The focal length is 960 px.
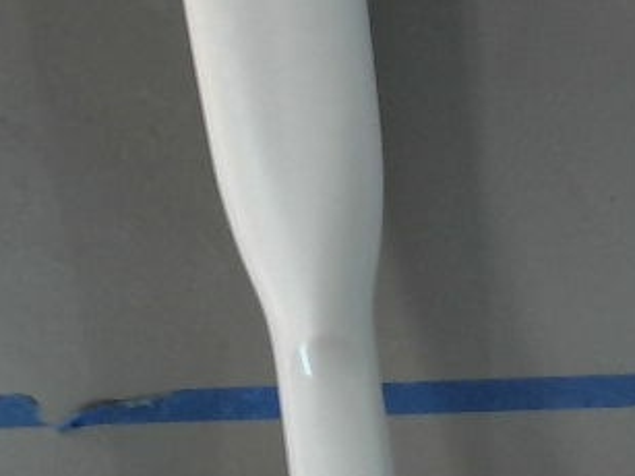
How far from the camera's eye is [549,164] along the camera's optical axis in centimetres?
26.6

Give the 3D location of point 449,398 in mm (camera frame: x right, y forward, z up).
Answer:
(38, 277, -46)

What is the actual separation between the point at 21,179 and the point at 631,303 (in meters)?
0.17

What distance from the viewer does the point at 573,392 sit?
27.9cm

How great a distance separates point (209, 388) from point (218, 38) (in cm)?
11.1

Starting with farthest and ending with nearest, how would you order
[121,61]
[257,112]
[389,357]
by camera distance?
[389,357] → [121,61] → [257,112]

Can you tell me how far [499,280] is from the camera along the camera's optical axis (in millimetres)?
271

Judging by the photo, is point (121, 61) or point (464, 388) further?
point (464, 388)

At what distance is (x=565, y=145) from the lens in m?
0.27

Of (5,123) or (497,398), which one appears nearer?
(5,123)

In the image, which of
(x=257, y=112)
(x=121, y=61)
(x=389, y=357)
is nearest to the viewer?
(x=257, y=112)

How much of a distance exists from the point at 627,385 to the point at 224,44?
0.16 meters

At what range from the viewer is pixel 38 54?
9.88 inches

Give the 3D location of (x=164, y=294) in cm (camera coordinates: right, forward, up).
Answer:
(-4.3, 26.6, -1.6)

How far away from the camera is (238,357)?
0.27 meters

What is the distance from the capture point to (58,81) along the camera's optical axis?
9.95 inches

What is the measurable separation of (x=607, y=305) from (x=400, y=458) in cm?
7.3

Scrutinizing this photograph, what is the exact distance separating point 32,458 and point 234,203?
114 millimetres

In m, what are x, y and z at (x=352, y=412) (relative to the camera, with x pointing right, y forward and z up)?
(0.008, 0.209, -0.038)

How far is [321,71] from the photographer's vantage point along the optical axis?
20.2 cm

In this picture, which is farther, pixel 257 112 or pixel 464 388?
pixel 464 388

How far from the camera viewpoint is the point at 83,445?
27.3 cm

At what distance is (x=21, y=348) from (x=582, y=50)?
6.84 inches
